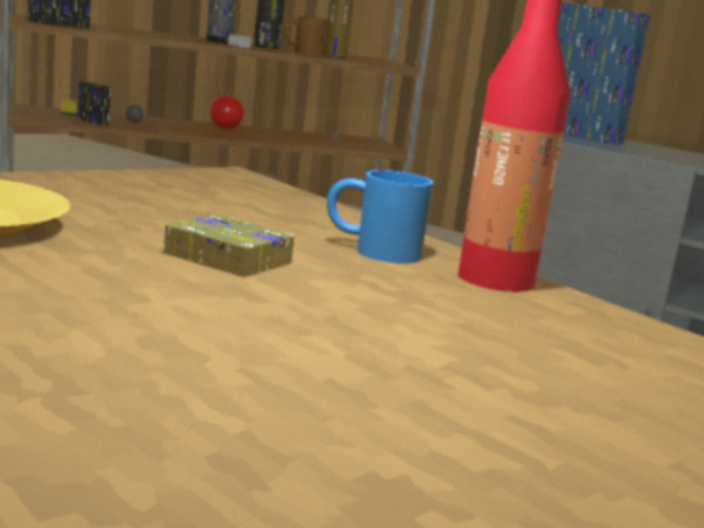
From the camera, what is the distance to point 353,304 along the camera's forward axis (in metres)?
0.821

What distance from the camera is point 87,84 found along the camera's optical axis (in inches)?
85.97

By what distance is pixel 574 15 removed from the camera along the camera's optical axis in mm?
2124

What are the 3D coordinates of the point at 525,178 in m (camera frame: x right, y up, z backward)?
(0.157, 0.077, -0.889)

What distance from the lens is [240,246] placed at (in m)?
0.853

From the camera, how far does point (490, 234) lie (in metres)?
0.908

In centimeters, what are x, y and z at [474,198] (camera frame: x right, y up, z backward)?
(11.5, 6.1, -92.0)

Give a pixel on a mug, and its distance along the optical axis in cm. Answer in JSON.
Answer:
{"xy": [387, 214], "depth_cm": 95.4}

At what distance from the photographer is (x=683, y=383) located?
734mm

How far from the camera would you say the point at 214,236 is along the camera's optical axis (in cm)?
87.3

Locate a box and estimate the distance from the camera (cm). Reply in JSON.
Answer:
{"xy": [229, 244], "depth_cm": 85.8}

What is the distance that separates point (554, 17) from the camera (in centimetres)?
87.6
